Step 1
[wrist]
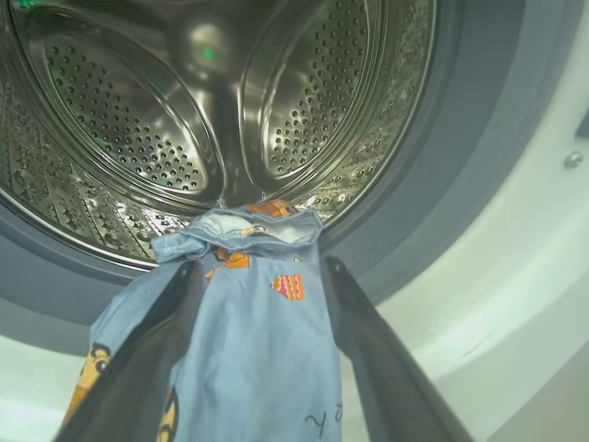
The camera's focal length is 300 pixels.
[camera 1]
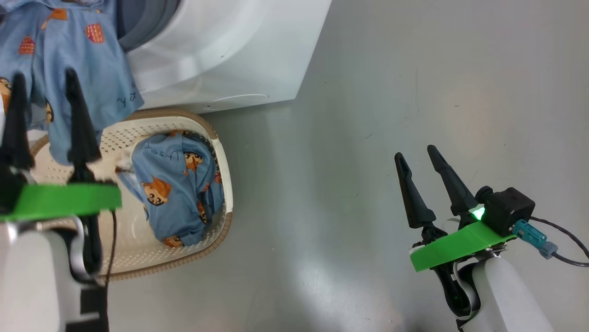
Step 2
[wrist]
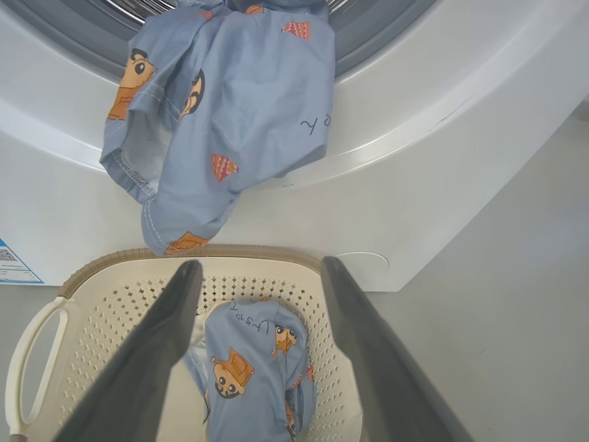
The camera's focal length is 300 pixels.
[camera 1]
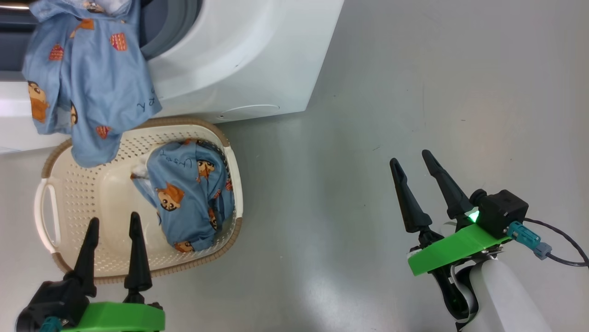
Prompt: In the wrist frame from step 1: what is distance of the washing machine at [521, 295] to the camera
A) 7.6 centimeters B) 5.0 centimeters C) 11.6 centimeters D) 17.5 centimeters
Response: D

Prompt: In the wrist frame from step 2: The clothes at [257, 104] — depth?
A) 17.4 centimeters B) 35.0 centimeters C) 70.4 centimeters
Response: A

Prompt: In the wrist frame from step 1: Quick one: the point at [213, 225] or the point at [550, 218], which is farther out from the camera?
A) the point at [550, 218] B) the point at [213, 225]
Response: B

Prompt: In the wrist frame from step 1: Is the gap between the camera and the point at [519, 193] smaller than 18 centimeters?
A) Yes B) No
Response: A

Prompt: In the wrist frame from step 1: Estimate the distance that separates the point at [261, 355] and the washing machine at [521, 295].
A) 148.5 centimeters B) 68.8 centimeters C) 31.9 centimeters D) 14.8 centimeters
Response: D

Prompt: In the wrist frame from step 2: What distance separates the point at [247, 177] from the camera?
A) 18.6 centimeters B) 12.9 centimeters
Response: A

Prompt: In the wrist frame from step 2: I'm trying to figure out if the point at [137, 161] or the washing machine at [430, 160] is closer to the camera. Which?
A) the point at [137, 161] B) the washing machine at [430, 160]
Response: A

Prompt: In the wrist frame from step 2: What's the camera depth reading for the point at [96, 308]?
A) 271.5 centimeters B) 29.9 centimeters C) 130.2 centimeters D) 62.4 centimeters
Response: B

